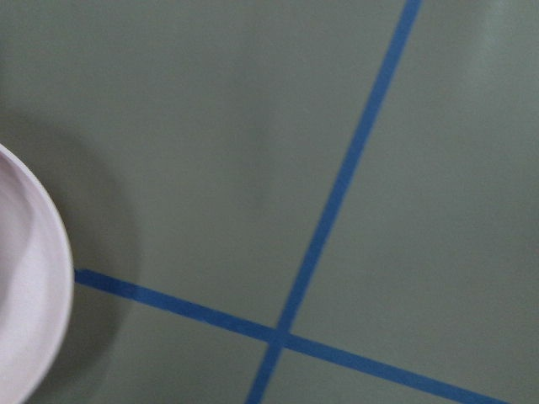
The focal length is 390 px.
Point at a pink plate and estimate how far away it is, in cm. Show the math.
Location: (36, 264)
Opposite edges: (36, 178), (36, 386)
Size in pixels = 386 - 178 = 208 px
Actual size: about 12.1 cm
Depth = focal length * actual size / size in pixels = 390 * 12.1 / 208 = 22.7 cm
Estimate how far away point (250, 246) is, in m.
0.252
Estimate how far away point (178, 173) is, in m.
0.247
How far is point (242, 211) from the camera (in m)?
0.251
